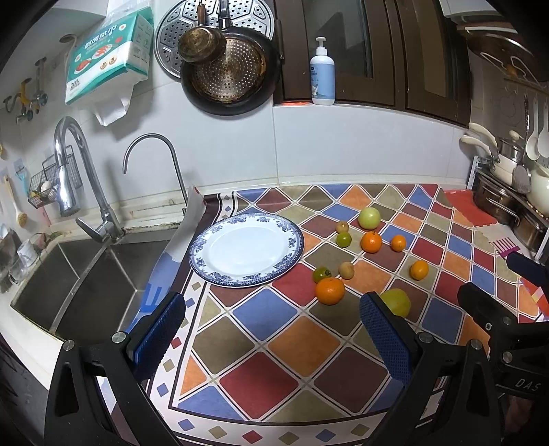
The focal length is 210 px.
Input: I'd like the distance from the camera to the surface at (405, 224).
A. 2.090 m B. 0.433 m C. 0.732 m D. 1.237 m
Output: B
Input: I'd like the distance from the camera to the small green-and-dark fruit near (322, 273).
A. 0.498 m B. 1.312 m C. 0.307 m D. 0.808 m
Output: C
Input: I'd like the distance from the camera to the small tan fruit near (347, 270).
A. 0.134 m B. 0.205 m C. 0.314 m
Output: C
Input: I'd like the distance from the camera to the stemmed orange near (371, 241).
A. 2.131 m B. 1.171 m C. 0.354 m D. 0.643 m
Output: C
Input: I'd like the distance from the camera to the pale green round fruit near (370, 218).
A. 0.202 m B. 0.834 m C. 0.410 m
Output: C
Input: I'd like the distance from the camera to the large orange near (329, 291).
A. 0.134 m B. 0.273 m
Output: B
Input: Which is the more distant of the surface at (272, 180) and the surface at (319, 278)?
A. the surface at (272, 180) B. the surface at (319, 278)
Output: A
